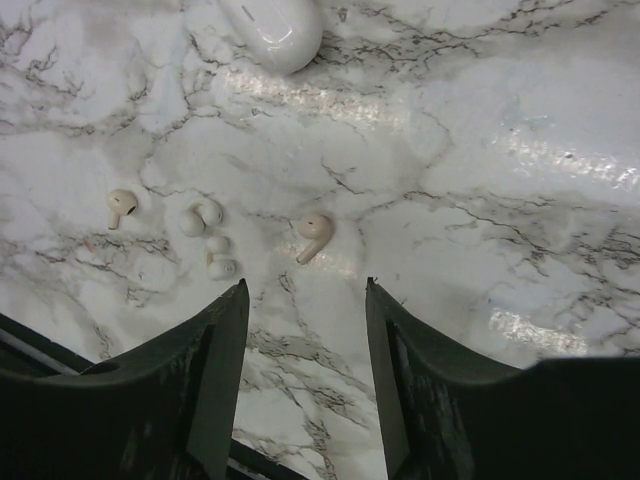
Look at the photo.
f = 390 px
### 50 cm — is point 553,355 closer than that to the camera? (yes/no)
yes

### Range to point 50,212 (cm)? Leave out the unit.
29.0

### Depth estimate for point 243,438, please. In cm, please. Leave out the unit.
26.9

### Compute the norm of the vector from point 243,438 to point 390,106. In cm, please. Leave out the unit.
23.4

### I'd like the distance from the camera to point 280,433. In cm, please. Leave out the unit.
25.9

